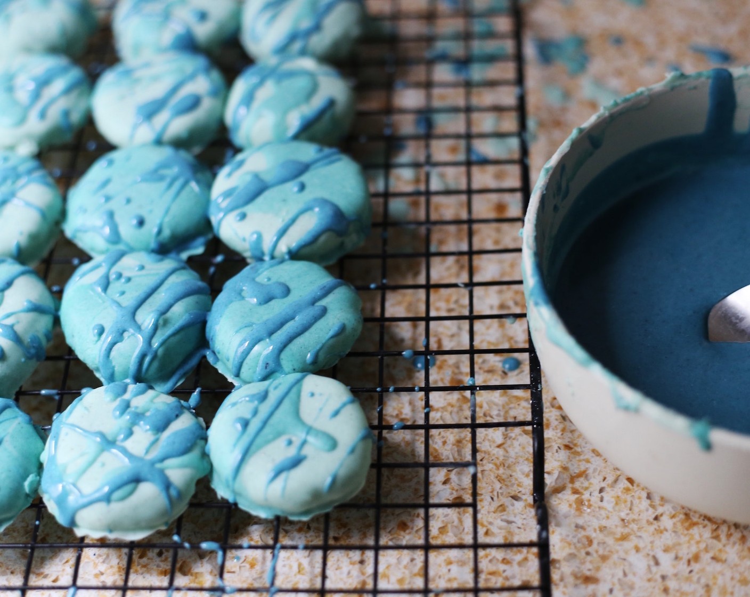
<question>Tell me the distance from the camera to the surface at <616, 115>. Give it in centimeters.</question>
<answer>34.3 cm</answer>
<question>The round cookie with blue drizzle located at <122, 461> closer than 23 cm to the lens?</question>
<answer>No</answer>
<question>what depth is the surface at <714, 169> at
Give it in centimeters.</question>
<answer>36.4 cm</answer>
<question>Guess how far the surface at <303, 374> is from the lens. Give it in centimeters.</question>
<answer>33.9 cm</answer>
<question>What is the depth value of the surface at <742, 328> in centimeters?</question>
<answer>32.6 cm</answer>
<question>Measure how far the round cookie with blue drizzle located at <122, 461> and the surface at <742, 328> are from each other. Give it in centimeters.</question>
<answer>16.8 cm</answer>
